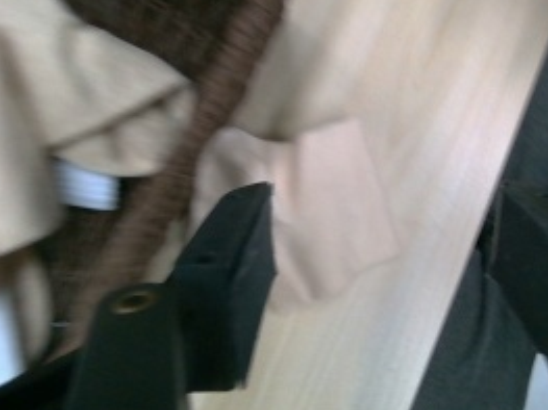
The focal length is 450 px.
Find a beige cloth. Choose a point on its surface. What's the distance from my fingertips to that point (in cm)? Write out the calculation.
Where the fingertips would meet: at (380, 217), depth ~ 11.4 cm
Beige cloth: at (330, 223), depth ~ 24.6 cm
Ahead = object depth - fingertip depth = 24.6 - 11.4 = 13.2 cm
Right of the fingertips ~ -1.6 cm
Down from the fingertips ~ 1.2 cm
Total distance = sqrt(ahead**2 + right**2 + down**2) = sqrt(13.2**2 + (-1.6)**2 + 1.2**2) = 13.4 cm
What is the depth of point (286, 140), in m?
0.242
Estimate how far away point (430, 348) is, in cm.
25.8
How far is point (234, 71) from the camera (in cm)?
12.0
